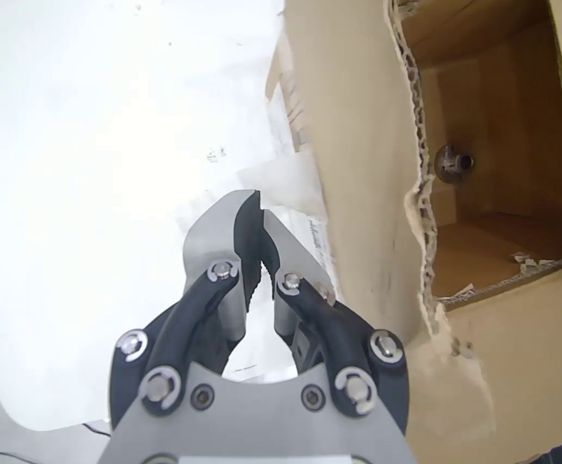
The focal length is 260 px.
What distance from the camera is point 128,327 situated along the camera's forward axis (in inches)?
13.29

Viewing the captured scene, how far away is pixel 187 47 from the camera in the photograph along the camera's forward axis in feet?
0.931

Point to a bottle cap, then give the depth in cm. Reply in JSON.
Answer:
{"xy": [452, 163], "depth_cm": 34.6}

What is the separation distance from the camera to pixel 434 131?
0.349m

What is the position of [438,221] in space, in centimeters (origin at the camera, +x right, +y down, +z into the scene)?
(22.1, -1.5, 37.7)

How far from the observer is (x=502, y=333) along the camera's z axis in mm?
218

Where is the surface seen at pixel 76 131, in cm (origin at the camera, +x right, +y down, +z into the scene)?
(-24.6, -12.0, 28.1)

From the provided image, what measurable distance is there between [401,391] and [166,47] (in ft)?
1.226

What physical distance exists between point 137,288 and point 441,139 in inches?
17.81

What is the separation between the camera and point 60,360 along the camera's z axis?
33.0 cm

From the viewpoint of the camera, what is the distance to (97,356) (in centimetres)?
33.8

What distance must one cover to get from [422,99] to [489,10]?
138mm

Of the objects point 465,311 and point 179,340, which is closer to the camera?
point 179,340

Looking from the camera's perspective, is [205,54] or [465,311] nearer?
[465,311]

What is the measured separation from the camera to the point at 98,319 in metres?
0.329

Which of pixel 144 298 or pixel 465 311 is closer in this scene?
pixel 465 311

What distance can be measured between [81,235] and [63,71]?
200 mm

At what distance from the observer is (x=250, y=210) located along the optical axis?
12.3cm
